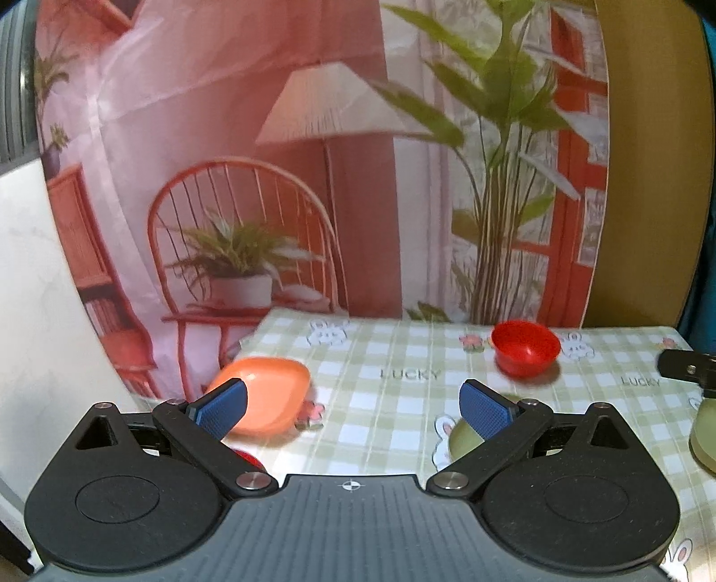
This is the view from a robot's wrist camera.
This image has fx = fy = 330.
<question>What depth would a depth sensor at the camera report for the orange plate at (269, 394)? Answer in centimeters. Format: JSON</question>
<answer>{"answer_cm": 48}</answer>
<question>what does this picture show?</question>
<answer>A gripper's view of a table with a checked cloth and several colored bowls or dishes on it, in front of a printed backdrop of a room.</answer>
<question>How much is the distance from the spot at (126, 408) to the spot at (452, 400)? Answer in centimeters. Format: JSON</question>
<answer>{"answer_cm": 114}</answer>
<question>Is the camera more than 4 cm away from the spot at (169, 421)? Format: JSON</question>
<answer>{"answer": true}</answer>
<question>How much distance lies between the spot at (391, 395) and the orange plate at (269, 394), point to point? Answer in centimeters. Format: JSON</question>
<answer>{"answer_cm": 18}</answer>
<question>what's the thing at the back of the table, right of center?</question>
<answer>It's a red bowl.</answer>
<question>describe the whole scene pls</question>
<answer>A black and gray gripper with blue pads reaches in from the bottom, over a table with a green and white checked cloth that has rabbits and the word LUCKY on it. Orange, red and green bowls or dishes are spread over the cloth, some partly hidden by the gripper. Behind the table hangs a backdrop printed with a chair, a lamp and plants.</answer>
